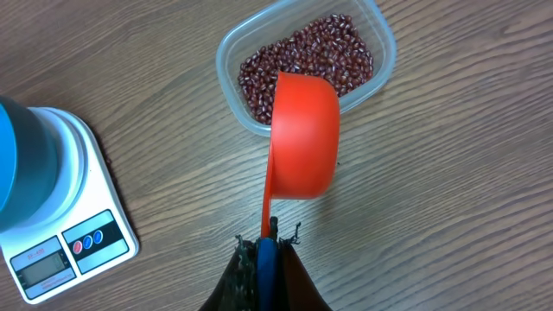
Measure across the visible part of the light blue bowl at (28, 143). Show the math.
Physical span ≈ 10.9 cm
Opposite edges: (28, 110), (28, 217)
Apparent span = 217 − 110 = 107 px
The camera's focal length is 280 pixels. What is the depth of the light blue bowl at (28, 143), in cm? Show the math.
Distance = focal length × physical span / apparent span = 280 × 10.9 / 107 = 28.5 cm
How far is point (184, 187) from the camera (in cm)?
33.5
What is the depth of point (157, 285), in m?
0.33
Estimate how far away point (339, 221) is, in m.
0.31
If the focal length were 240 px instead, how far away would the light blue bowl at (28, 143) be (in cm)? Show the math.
Distance = focal length × physical span / apparent span = 240 × 10.9 / 107 = 24.4 cm
